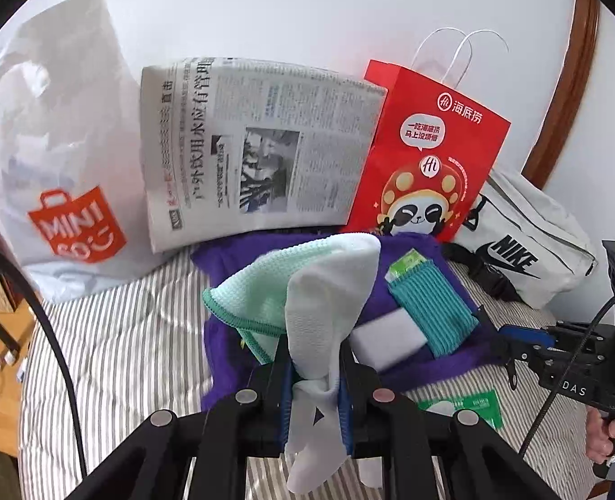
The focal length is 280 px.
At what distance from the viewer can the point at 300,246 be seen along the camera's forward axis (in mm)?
109

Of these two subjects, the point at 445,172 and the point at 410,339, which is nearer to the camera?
the point at 410,339

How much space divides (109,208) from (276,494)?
28.8cm

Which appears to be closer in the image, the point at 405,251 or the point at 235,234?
the point at 235,234

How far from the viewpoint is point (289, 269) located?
0.109 meters

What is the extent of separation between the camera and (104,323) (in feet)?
0.807

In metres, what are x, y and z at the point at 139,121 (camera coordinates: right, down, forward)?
(-0.163, -0.128, 0.213)

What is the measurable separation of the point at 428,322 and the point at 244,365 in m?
0.220

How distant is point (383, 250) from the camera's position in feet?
1.331

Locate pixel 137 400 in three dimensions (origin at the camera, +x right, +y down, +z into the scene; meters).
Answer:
(-0.163, 0.139, 0.198)

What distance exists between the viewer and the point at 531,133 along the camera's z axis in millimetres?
494

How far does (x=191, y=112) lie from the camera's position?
243mm

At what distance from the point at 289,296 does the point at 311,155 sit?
0.830 ft

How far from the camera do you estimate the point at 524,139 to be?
1.655 ft

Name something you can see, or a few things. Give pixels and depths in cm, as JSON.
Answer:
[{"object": "striped bedding", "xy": [114, 343], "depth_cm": 23.3}, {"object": "mint cloth", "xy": [249, 293], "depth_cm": 10.9}, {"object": "purple towel", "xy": [222, 356], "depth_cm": 21.9}]

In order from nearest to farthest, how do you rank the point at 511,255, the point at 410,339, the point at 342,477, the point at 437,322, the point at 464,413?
the point at 464,413, the point at 342,477, the point at 410,339, the point at 437,322, the point at 511,255

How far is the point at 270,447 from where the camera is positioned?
0.061 m

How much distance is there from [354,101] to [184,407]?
1.194 feet
